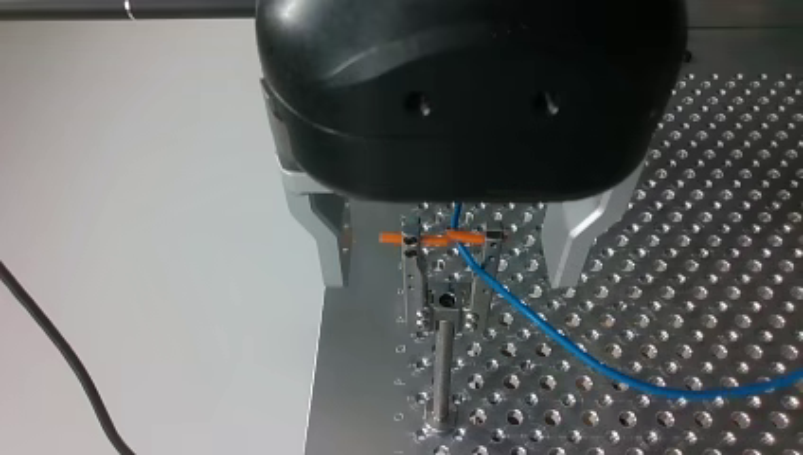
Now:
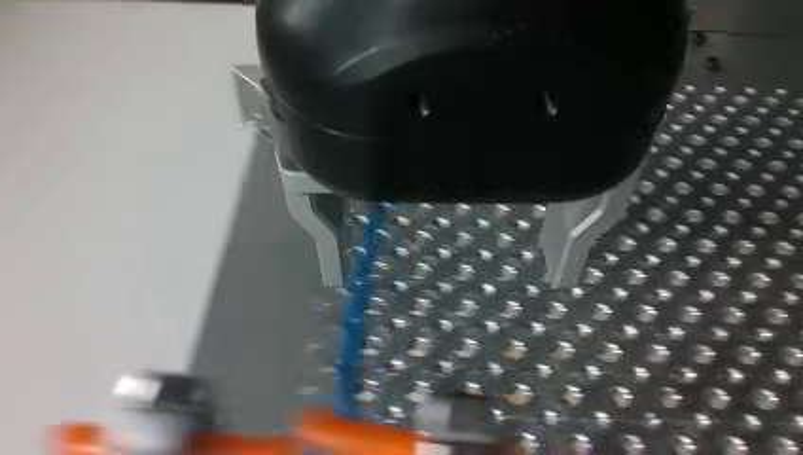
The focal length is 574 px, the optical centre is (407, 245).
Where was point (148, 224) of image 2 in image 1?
[282, 192]
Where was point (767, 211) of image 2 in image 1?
[717, 168]
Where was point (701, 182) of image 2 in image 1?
[670, 149]
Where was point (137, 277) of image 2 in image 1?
[281, 226]
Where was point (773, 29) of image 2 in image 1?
[744, 22]
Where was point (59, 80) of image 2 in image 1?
[200, 91]
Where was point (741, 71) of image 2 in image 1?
[712, 60]
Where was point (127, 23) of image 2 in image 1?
[239, 43]
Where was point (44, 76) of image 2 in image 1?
[188, 89]
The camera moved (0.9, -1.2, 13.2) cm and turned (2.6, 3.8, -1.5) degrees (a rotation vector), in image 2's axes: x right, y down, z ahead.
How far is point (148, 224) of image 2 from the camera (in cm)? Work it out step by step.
In image 1: (282, 192)
Lens distortion: small
Corrected for the turn = (282, 192) rotated by (-2.6, -3.8, 1.5) degrees = (243, 214)
Disparity in x = 243 − 148 = 95 px
Pixels from centre = 243 − 407 = -164 px
Depth = (focal length × move right − pixels from centre × move ahead) ÷ disparity = (574 × 0.9 − (-164) × 13.2) ÷ 95 = (516.6 − (-2164.8)) ÷ 95 = 2681.4 ÷ 95 = 28.2 cm
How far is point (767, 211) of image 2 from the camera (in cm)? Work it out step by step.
In image 1: (717, 168)
Lens distortion: small
Corrected for the turn = (717, 168) rotated by (-2.6, -3.8, 1.5) degrees = (670, 204)
Disparity in x = 670 − 767 = -97 px
Pixels from centre = 670 − 407 = 263 px
Depth = (focal length × move right − pixels from centre × move ahead) ÷ disparity = (574 × 0.9 − 263 × 13.2) ÷ (-97) = (516.6 − 3471.6) ÷ (-97) = -2955 ÷ (-97) = 30.5 cm
